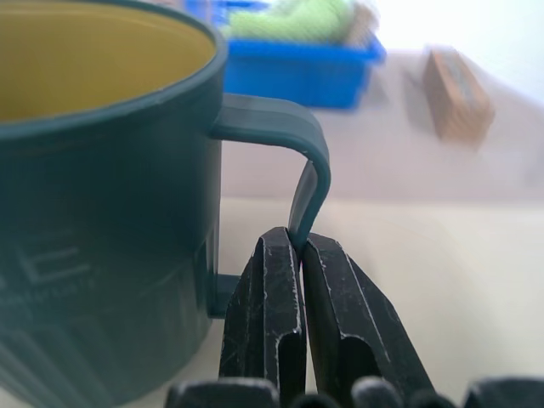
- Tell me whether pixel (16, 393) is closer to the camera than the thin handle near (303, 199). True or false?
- false
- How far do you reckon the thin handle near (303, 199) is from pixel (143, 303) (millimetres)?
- Straight line: 45 millimetres.
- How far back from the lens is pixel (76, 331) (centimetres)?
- It's roughly 7.6 centimetres from the lens.
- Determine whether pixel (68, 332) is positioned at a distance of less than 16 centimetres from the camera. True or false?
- true
